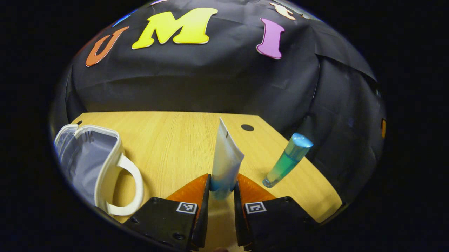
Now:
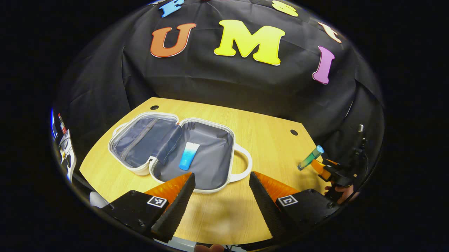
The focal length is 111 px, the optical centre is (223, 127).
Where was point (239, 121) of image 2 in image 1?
[160, 124]
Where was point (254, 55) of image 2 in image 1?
[174, 38]
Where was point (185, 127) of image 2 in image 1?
[82, 139]
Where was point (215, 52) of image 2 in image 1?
[133, 47]
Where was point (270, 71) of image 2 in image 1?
[196, 52]
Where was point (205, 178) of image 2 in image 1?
out of view
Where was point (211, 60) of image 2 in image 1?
[128, 57]
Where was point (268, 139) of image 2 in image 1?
[201, 144]
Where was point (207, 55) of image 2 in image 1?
[125, 53]
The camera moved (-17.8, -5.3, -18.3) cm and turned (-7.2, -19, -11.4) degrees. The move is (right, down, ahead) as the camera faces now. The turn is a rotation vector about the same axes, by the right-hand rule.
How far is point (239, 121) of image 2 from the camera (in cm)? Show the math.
In image 1: (160, 124)
Lens distortion: too large to triangulate
Depth ~ 57.7 cm
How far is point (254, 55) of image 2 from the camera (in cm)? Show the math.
In image 1: (174, 38)
Lens distortion: too large to triangulate
Depth ~ 43.1 cm
